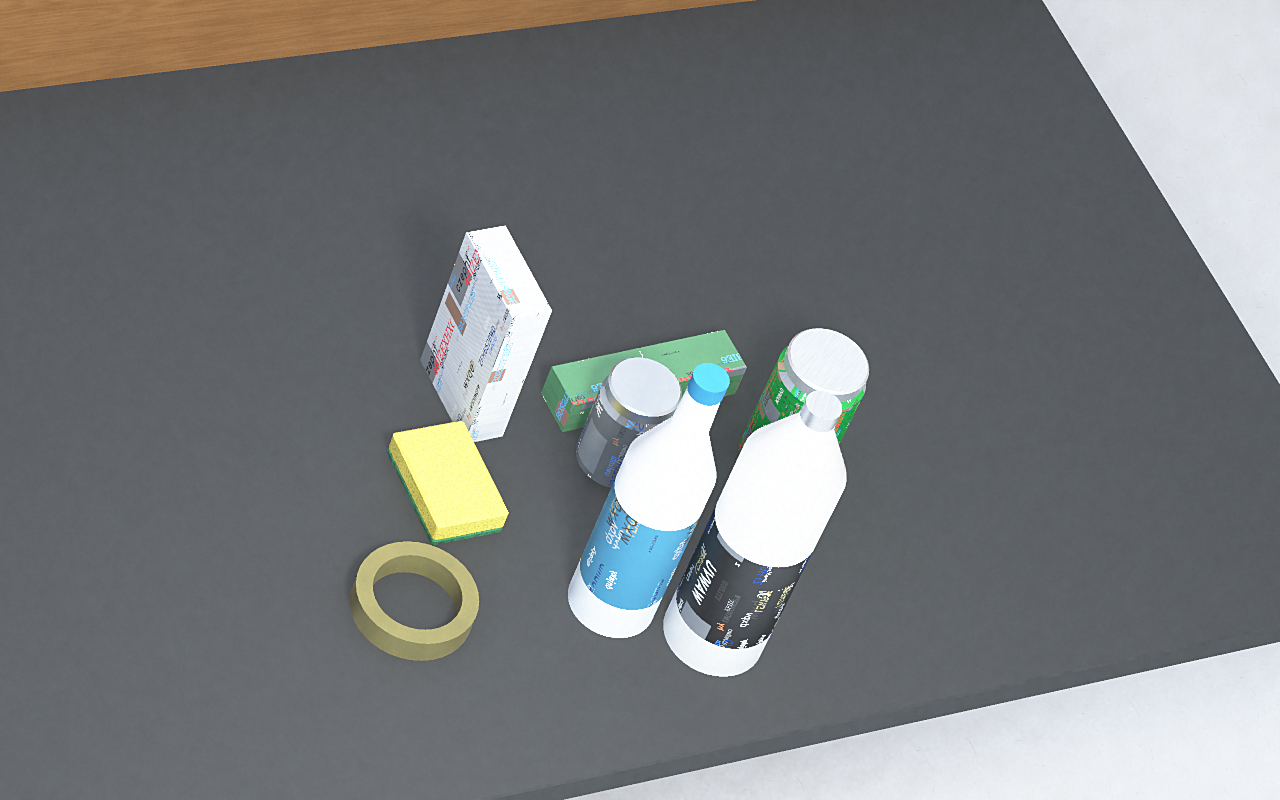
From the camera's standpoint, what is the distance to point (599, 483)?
3415 millimetres

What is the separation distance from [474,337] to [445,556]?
0.635 feet

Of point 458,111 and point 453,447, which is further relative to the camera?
point 458,111

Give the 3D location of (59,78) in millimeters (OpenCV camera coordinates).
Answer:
(-519, -288, 3541)

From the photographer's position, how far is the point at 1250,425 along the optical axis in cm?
368.5

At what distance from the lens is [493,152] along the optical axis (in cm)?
364.2

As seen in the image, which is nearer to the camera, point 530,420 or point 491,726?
point 491,726

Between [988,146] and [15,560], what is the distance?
1.115m

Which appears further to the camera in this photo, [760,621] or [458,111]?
[458,111]

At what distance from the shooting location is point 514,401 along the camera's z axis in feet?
11.121

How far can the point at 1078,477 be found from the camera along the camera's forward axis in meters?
3.583

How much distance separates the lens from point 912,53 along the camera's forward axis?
3.884 metres

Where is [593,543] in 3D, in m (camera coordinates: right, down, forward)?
(-0.038, 0.119, 3.272)

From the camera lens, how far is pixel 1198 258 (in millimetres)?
3810

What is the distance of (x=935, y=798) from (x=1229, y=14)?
4.622 ft

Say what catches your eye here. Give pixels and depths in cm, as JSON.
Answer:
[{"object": "jar", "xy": [625, 414], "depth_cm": 335.1}, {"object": "sponge", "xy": [447, 482], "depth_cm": 334.3}]

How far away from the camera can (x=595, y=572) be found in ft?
10.752

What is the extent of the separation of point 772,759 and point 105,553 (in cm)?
115.0
